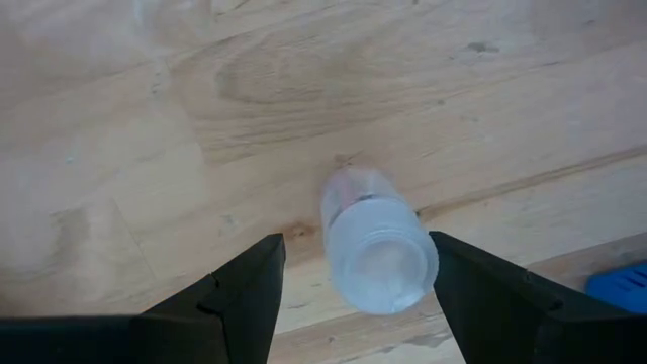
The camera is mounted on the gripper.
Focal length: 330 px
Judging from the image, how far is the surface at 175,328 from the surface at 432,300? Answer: 158 mm
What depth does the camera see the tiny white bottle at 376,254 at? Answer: 89 mm
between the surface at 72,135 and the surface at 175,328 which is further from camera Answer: the surface at 72,135
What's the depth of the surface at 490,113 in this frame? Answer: 143 mm
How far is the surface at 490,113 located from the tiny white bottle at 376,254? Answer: 95 mm
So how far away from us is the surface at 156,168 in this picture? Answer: 144 mm
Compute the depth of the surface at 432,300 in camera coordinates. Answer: 175 mm
